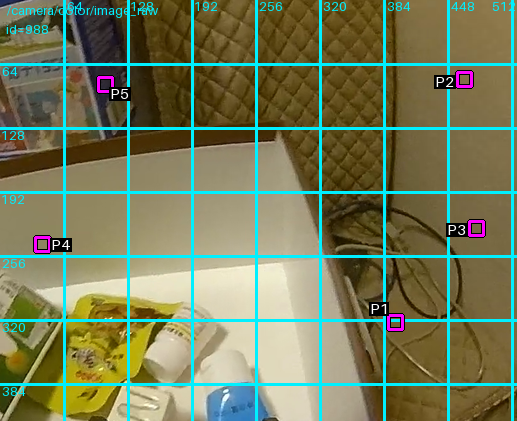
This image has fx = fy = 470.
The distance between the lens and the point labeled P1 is 0.723 m.
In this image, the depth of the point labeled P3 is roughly 0.705 m.
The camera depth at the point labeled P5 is 0.477 m.
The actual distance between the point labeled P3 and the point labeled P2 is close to 0.231 m.
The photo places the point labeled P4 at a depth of 0.314 m.
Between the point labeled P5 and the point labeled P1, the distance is 0.548 m.
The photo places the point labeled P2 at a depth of 0.643 m.
